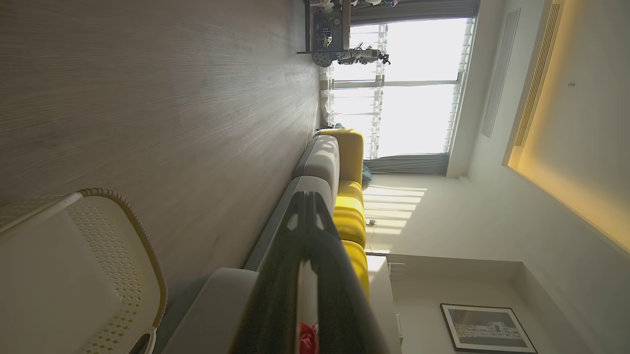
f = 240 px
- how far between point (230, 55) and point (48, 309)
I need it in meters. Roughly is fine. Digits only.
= 1.0
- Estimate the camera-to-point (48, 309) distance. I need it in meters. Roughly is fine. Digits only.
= 0.3
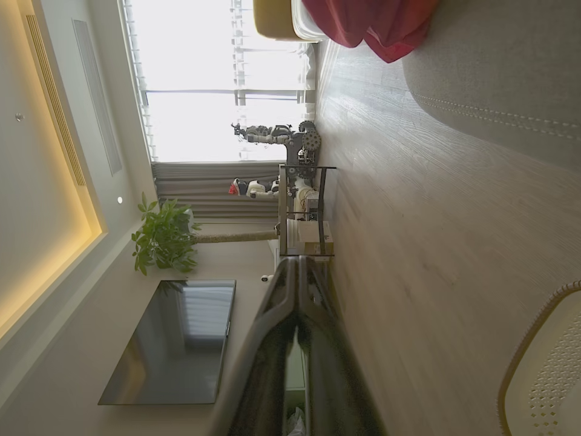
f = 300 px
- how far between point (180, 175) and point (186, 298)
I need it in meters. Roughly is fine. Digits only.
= 1.9
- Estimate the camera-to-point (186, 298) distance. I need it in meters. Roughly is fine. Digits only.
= 2.8
